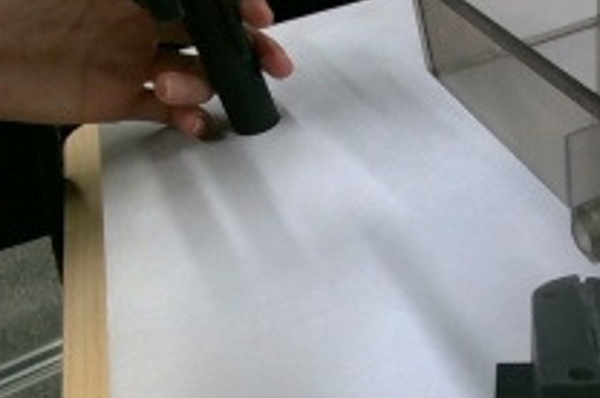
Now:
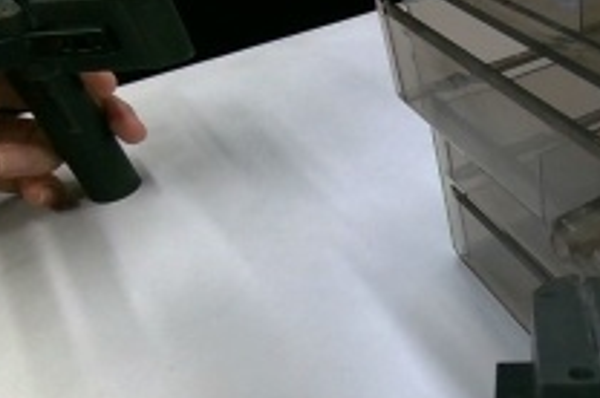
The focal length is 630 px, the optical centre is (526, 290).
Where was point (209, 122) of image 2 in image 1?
[338, 66]
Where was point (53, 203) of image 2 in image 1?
[202, 133]
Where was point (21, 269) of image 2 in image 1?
[180, 191]
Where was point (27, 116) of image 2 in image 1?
[187, 51]
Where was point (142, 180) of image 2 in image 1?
[281, 116]
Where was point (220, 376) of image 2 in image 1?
[379, 290]
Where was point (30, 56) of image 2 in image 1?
out of view
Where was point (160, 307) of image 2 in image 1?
[313, 228]
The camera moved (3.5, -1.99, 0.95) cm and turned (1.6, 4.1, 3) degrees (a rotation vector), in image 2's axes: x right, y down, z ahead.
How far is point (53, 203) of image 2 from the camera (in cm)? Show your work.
Match in image 1: (202, 133)
Lens distortion: too large to triangulate
Depth by eye ~ 29.1 cm
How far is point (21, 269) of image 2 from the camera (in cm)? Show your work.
Match in image 1: (180, 191)
Lens distortion: too large to triangulate
Depth by eye ~ 26.4 cm
